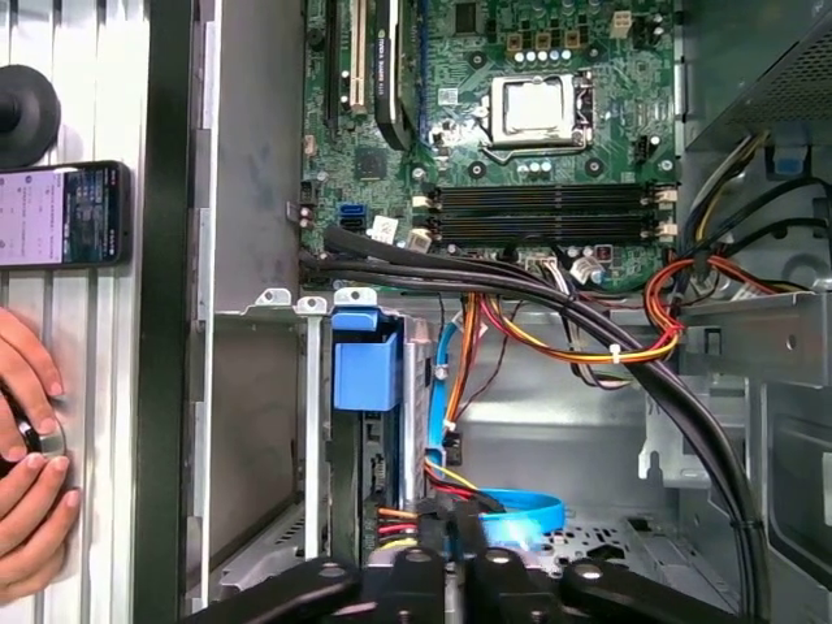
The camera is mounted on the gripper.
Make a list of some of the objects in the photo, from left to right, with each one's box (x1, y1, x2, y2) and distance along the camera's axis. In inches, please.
black smartphone: [0, 161, 133, 270], 15.3 in
green motherboard: [300, 0, 677, 291], 13.5 in
black cable bundle: [303, 226, 770, 623], 10.8 in
blue plastic bracket: [332, 308, 402, 412], 7.9 in

